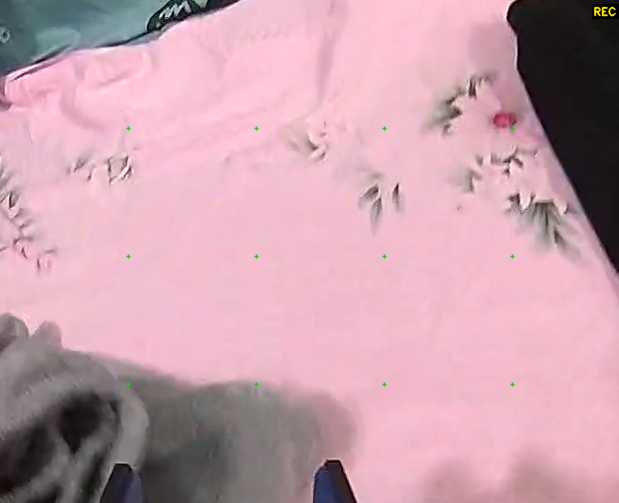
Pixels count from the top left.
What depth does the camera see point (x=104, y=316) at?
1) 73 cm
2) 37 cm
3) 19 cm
2
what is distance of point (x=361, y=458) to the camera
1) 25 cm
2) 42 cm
1
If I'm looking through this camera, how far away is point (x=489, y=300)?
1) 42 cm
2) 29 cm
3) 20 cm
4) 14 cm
2
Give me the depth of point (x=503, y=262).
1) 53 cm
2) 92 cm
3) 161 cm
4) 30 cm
4
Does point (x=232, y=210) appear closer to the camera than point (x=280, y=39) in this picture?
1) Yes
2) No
1
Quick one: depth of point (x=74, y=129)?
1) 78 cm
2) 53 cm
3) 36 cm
2
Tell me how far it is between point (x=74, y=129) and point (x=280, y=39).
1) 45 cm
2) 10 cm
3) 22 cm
3
